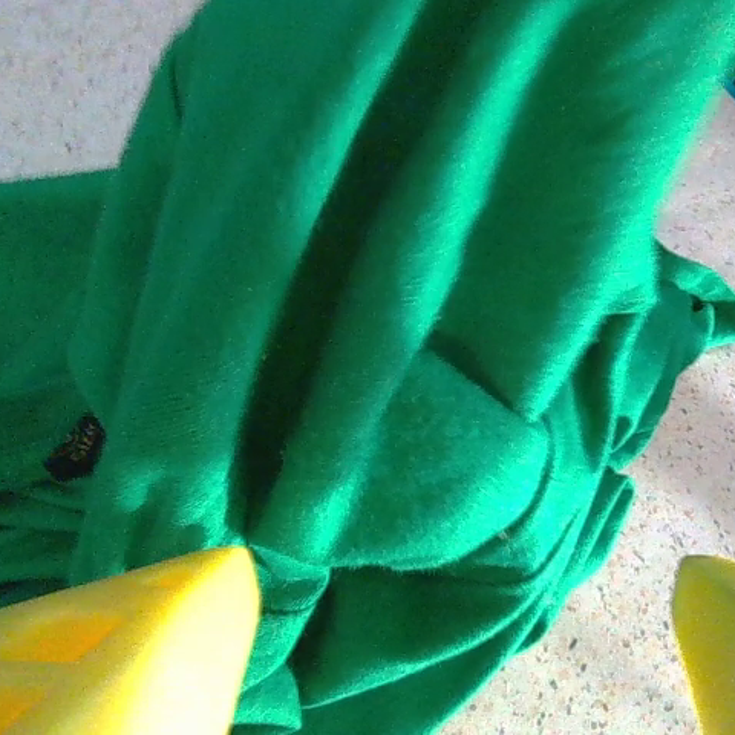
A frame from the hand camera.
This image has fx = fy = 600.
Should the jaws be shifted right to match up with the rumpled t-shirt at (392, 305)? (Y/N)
N.
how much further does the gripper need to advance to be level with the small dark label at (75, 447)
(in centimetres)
In the gripper's forward direction, the gap from the tips to the small dark label at (75, 447) measures 6.7 centimetres.
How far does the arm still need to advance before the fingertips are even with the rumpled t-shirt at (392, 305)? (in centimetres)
Projected onto the approach axis, the distance from the fingertips to the rumpled t-shirt at (392, 305) comes to 1.2 centimetres.
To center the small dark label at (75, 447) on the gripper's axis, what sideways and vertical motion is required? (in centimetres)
Aligning the claw with the small dark label at (75, 447) in the gripper's own frame takes 10.8 centimetres to the left and 2.2 centimetres down.
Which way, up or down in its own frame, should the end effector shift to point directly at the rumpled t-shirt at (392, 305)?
For pointing at the rumpled t-shirt at (392, 305), the required vertical shift in the tool frame is up.
